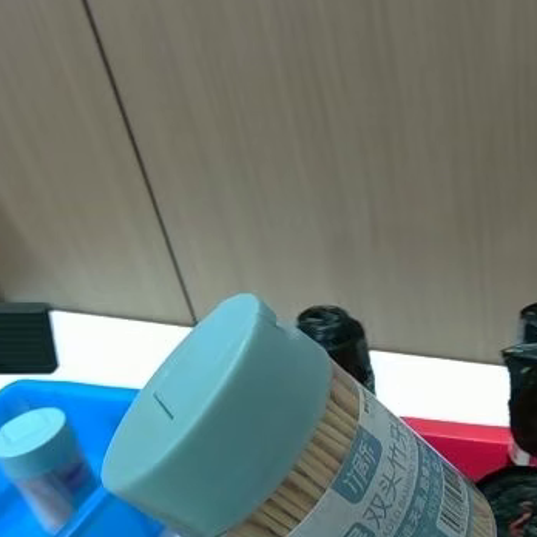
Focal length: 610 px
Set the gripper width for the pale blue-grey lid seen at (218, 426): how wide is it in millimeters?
42 mm
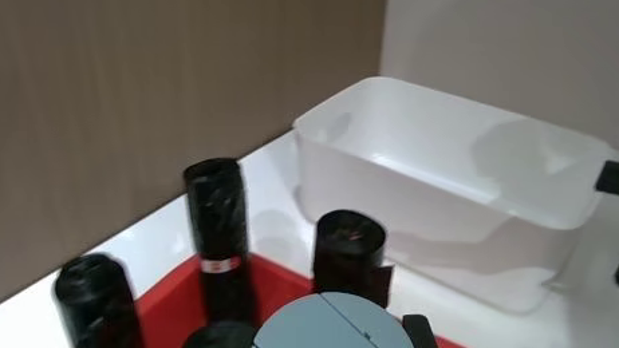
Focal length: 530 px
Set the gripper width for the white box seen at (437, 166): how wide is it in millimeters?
264 mm
